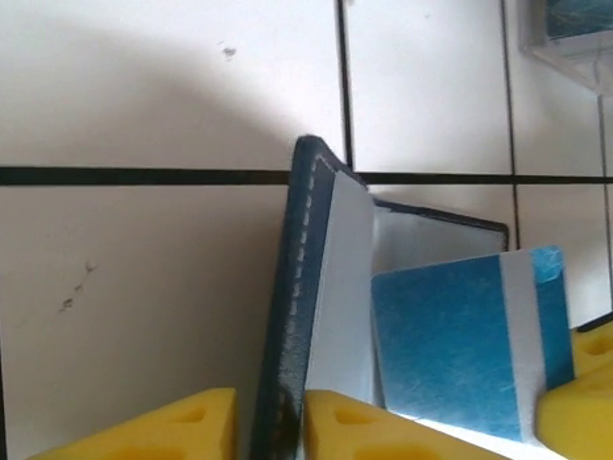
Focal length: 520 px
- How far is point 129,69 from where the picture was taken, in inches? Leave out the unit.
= 4.4
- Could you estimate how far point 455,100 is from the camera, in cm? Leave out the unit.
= 19.7
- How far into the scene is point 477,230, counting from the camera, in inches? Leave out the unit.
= 8.0
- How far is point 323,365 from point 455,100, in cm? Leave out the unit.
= 13.1
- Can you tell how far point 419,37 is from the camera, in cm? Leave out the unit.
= 18.4
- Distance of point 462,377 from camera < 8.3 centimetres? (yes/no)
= No.
